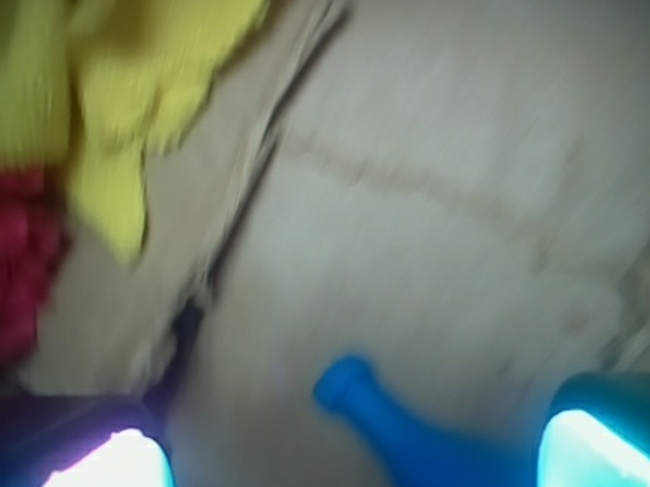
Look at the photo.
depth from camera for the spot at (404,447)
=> about 126 millimeters
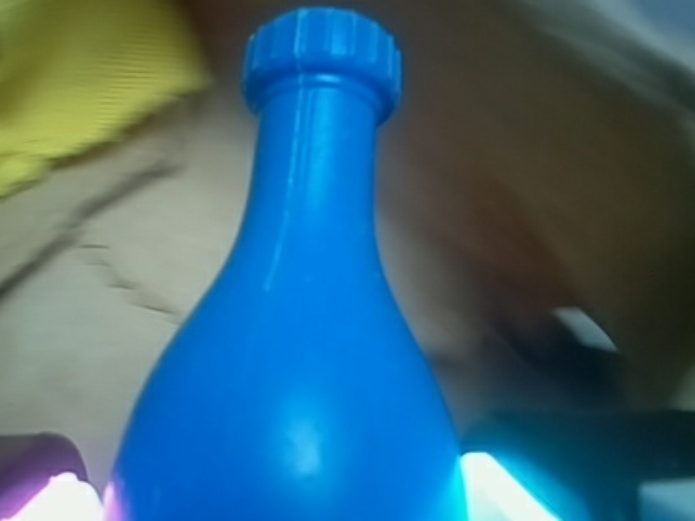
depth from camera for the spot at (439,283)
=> about 210 millimeters
